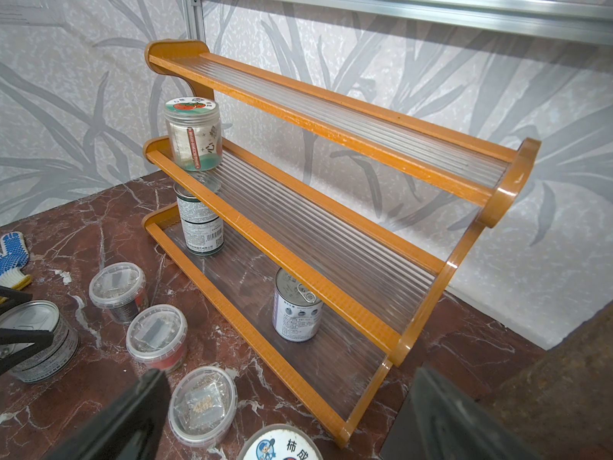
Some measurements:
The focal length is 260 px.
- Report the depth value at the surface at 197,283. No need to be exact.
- It's about 42 cm away.
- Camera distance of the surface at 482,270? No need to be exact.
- I'd say 50 cm.
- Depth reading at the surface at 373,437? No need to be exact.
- The camera is 32 cm from the surface at 373,437.
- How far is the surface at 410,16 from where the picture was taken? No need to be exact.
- About 37 cm from the camera.
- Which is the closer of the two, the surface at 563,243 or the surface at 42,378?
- The surface at 42,378 is closer.
